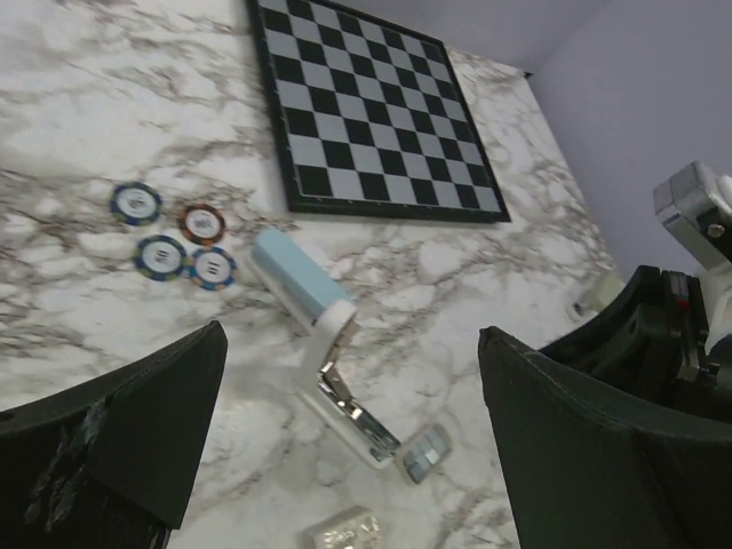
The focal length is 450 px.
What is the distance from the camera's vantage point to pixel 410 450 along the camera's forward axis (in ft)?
1.30

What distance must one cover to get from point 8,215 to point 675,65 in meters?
0.87

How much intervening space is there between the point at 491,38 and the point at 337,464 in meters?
0.72

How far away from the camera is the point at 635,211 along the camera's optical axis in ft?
2.44

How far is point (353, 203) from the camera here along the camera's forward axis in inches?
18.03

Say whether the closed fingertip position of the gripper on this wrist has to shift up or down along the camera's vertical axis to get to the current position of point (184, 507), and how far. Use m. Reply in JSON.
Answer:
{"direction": "down", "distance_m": 0.042}

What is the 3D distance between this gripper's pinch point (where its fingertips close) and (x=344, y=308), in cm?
13.9

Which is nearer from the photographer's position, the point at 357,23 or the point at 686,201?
the point at 686,201

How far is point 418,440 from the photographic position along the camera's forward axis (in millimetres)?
408

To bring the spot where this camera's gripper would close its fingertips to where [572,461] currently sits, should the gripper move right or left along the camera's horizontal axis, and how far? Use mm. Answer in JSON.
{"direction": "right", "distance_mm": 43}

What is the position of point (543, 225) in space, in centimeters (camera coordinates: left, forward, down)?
(-26.1, 66.6, -8.1)

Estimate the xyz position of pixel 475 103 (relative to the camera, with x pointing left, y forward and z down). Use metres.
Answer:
(-0.168, 0.706, -0.279)

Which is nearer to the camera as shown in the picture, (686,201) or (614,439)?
(614,439)

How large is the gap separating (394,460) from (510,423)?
0.984ft

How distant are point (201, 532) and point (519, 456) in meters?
0.27

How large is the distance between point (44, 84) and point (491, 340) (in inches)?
16.44

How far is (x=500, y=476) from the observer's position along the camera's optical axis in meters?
0.44

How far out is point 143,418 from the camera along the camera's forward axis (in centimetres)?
9.6

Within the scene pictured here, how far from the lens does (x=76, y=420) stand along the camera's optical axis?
0.245 feet

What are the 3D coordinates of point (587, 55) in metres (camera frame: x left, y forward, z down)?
(-0.391, 0.793, -0.402)

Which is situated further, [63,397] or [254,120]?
[254,120]

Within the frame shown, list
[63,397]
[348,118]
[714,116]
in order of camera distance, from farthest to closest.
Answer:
[714,116], [348,118], [63,397]

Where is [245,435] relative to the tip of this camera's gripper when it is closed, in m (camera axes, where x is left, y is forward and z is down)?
(0.087, 0.187, 0.098)

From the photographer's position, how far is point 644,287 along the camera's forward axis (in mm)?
239

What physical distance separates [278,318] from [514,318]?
30.2 centimetres

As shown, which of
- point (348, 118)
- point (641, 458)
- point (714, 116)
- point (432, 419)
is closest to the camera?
point (641, 458)

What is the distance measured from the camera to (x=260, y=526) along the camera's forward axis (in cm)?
31.8
